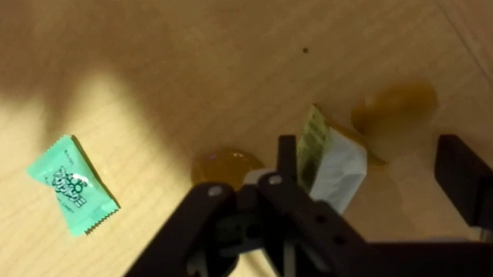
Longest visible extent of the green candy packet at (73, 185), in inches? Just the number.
2.3
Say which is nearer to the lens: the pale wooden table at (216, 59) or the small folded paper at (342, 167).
small folded paper
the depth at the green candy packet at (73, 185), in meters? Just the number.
0.232
